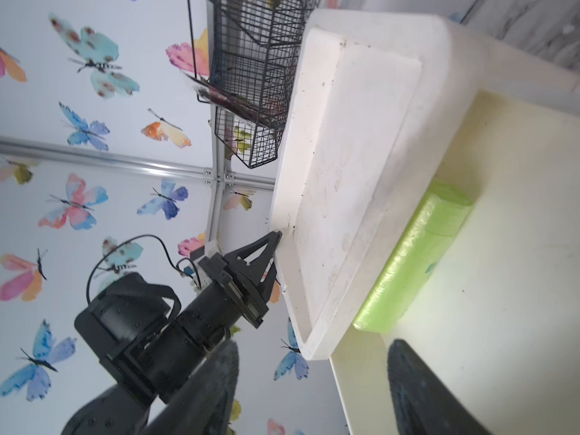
1. What's the depth to the spot at pixel (455, 251), in inches?
Measured from the camera, the spot at pixel (455, 251) is 7 inches away.
2. what depth is the spot at pixel (50, 18) at
In inches, please.
The range from the camera to the spot at pixel (50, 18) is 17 inches.
3. What is the distance between the spot at pixel (446, 321) and the spot at pixel (393, 275), measured point to point, in inches?
The 3D distance between the spot at pixel (446, 321) and the spot at pixel (393, 275) comes to 2 inches.
